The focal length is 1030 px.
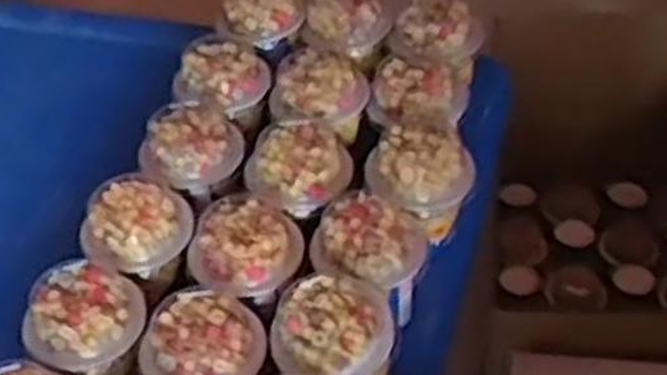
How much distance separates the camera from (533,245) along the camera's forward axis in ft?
4.225

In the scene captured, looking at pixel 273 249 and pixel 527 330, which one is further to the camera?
pixel 527 330

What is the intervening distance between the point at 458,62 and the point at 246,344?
285mm

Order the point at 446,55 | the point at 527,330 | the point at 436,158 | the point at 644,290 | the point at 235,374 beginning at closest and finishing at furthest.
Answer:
the point at 235,374
the point at 436,158
the point at 446,55
the point at 527,330
the point at 644,290

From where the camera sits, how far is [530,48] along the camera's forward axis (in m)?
1.165

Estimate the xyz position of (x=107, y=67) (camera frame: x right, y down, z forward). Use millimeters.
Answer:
(-191, -102, 875)

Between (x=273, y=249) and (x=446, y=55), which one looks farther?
(x=446, y=55)

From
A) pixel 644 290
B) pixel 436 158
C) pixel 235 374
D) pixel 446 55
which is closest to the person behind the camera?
pixel 235 374

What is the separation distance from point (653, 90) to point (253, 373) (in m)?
0.777

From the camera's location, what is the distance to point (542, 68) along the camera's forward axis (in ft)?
3.870

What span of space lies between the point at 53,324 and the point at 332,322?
156mm

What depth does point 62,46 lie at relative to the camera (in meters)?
0.896

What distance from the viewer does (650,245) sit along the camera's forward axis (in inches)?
48.07

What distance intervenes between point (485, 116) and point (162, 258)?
280 mm

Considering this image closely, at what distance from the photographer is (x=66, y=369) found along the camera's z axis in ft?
1.876

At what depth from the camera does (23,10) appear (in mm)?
918

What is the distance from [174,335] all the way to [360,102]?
232mm

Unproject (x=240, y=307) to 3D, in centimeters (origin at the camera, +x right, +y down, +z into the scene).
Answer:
(-5.2, 6.7, 57.7)

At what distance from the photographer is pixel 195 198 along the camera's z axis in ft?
2.217

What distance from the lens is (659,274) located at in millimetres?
1238

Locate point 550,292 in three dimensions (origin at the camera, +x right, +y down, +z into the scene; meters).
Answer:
(0.248, 0.120, 1.178)

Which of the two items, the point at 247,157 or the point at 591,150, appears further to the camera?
the point at 591,150

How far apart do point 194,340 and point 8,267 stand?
0.206m
